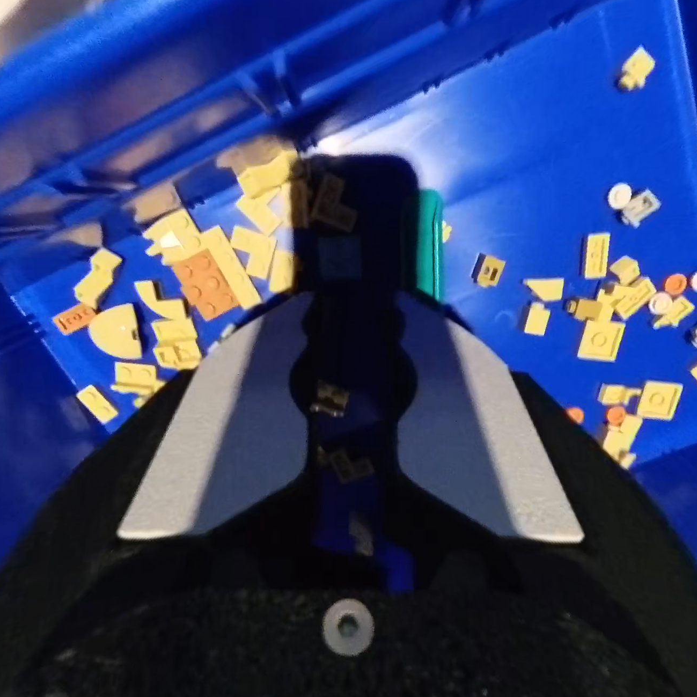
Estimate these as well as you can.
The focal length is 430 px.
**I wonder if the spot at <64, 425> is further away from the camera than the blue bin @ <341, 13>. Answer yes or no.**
yes

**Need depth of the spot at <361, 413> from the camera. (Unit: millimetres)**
189

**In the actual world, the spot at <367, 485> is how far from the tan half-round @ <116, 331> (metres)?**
0.125

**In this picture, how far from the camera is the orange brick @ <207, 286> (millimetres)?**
164

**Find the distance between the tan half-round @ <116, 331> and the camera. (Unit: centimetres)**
16.9

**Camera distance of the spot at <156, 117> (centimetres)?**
8.3

